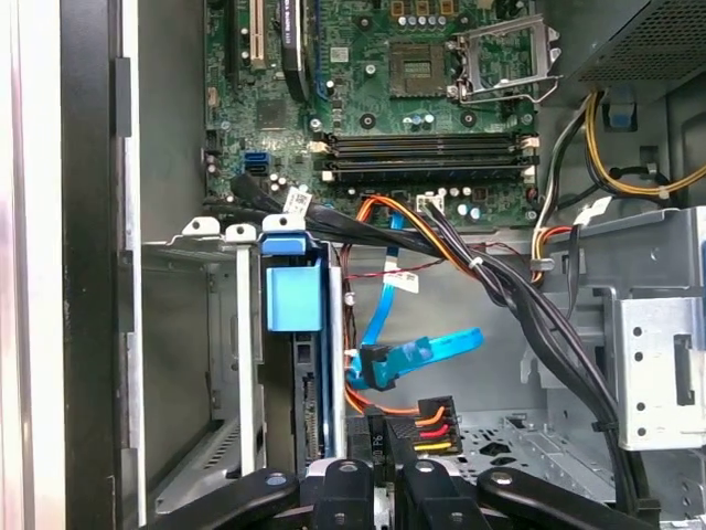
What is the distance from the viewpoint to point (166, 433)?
0.235 m

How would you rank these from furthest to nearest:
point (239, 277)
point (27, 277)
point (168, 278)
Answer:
point (27, 277)
point (168, 278)
point (239, 277)

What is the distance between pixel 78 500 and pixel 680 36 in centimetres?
36.7

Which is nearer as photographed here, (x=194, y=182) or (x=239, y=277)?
(x=239, y=277)

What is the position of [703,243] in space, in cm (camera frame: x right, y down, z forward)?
(14.4, -1.1, 17.6)

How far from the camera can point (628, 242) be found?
220mm

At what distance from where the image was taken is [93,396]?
0.529ft

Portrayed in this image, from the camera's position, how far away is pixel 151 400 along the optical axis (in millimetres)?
222

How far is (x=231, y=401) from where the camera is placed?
33.1cm

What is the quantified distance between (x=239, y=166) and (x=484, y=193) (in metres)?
0.180

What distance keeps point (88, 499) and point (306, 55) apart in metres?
0.250

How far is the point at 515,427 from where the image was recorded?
31.8cm

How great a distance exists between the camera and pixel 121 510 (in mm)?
164

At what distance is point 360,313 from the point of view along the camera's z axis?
332mm

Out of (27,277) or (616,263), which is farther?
(27,277)

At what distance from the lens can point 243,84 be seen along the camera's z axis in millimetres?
323

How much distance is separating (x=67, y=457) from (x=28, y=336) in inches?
9.05

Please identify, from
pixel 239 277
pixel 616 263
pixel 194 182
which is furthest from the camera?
pixel 194 182

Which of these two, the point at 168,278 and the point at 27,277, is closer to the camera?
the point at 168,278

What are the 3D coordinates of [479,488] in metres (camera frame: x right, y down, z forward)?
(0.032, 0.054, 0.108)

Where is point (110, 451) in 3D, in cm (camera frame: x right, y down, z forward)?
(-8.9, 6.7, 16.1)

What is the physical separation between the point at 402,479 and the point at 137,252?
0.128m

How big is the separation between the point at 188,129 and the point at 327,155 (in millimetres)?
95
